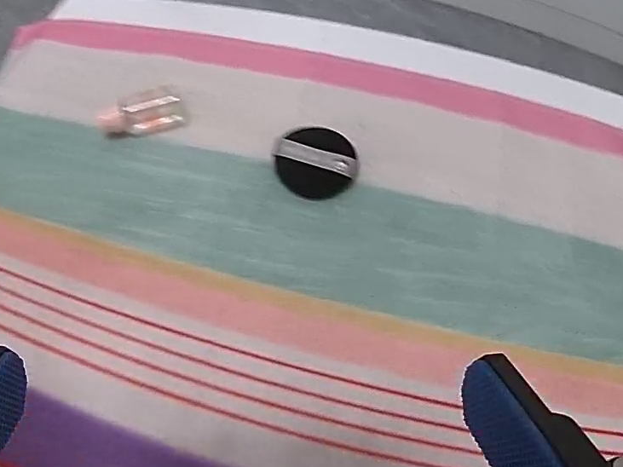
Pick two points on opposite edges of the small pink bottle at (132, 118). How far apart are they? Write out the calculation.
Real size ~ 6.0 cm
Opposite edges: (102, 129), (182, 102)
Apparent size = sqrt((182 - 102)**2 + (129 - 102)**2) = 84 px
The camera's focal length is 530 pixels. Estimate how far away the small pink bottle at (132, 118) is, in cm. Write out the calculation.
Depth = focal length * real size / apparent size = 530 * 6.0 / 84 = 37.9 cm
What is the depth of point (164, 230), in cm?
33.1
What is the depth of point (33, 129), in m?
0.39
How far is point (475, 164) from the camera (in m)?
0.34
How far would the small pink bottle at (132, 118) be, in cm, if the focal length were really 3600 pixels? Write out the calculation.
Depth = focal length * real size / apparent size = 3600 * 6.0 / 84 = 257.1 cm
